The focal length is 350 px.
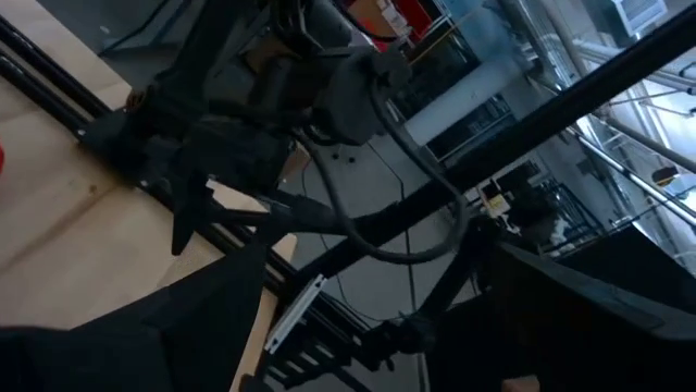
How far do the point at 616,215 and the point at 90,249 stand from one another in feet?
18.162

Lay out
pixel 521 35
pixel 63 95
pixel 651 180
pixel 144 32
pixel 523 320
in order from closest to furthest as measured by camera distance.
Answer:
pixel 523 320 → pixel 63 95 → pixel 144 32 → pixel 651 180 → pixel 521 35

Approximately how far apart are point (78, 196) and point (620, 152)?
547.7 cm

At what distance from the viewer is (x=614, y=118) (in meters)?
4.220

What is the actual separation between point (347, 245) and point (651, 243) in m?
2.317

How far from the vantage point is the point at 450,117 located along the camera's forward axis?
551.7 centimetres

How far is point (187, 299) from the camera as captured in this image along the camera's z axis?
0.222 feet

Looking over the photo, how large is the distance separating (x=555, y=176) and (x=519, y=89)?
4.564ft

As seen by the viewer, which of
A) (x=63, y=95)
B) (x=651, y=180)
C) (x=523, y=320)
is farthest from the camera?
(x=651, y=180)

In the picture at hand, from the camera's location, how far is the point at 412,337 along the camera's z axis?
70.9 centimetres

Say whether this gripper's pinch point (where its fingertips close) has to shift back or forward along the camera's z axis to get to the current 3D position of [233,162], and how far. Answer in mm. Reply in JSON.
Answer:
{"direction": "forward", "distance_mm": 181}

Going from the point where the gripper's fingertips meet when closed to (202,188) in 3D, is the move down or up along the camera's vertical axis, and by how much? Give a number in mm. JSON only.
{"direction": "up", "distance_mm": 29}

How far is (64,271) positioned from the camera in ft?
1.369

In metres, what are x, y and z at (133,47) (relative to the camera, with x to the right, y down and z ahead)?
(-1.348, -0.942, 2.166)

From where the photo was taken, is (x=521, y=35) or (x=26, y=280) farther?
(x=521, y=35)

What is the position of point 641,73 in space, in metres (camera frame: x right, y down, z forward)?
(0.360, -0.156, 0.432)

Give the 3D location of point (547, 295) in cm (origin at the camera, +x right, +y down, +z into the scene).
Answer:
(4.5, 2.2, 8.1)

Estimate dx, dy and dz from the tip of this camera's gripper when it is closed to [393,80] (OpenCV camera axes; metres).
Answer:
(0.027, -0.122, 0.194)

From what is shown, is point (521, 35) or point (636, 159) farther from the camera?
point (521, 35)

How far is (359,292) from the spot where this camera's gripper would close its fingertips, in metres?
2.669

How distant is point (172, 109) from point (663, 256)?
8.362 feet

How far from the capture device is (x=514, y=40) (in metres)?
4.920

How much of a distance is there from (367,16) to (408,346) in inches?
99.39

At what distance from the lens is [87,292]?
1.390 ft

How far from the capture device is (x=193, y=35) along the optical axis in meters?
0.470

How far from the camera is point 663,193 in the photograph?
375.5 centimetres
